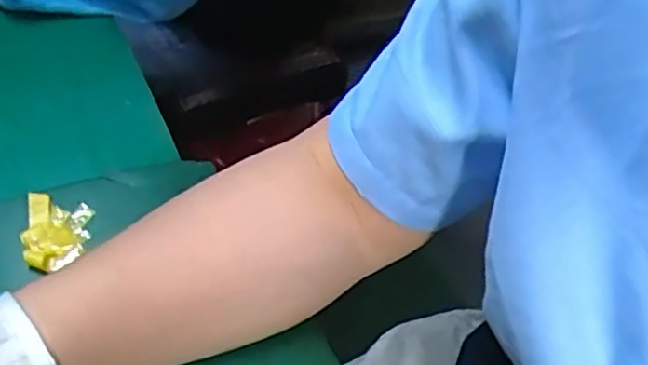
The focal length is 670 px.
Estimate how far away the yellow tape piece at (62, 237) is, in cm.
36.3
